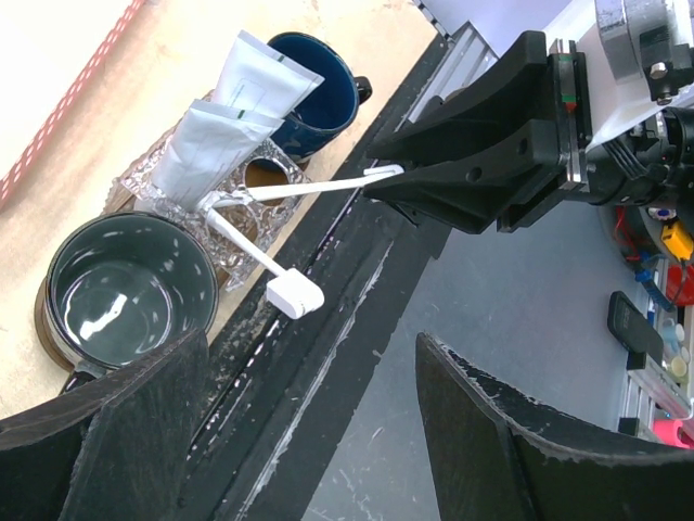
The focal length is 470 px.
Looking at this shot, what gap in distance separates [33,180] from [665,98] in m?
0.391

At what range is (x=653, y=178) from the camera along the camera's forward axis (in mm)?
247

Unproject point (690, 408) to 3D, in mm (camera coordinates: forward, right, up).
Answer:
(747, 542, -234)

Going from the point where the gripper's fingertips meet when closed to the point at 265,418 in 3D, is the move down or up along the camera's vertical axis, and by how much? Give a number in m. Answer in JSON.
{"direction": "down", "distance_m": 0.107}

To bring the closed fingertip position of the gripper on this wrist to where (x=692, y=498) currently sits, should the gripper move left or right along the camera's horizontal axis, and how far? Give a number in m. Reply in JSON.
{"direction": "right", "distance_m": 0.041}

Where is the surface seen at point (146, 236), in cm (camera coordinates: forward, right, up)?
(28.1, -12.2, 1.5)

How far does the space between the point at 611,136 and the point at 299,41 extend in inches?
10.22

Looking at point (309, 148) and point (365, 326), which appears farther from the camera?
point (365, 326)

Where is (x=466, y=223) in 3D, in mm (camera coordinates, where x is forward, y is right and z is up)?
(304, 77, 24)

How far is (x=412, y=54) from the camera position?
0.647m

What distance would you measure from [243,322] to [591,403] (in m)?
0.510

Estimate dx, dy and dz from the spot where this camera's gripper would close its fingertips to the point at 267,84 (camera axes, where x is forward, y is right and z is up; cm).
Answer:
(10.9, -3.2, 12.2)

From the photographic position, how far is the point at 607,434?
72 mm

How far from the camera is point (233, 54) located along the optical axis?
24.2 centimetres

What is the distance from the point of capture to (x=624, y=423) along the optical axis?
26.23 inches

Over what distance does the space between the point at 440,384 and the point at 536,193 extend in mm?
177

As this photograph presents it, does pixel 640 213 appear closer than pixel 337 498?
No

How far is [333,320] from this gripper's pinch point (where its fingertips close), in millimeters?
304

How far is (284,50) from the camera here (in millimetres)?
381

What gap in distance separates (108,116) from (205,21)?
156 millimetres

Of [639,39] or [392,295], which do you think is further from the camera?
[392,295]

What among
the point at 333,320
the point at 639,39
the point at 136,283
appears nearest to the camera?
the point at 639,39

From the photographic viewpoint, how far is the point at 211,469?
0.355 m

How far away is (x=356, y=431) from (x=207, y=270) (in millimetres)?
231

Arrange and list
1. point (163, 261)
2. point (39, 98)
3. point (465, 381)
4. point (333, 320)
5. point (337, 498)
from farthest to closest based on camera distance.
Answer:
point (333, 320) > point (337, 498) > point (39, 98) > point (163, 261) > point (465, 381)

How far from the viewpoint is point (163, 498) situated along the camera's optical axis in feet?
0.349

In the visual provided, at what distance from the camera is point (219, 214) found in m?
0.309
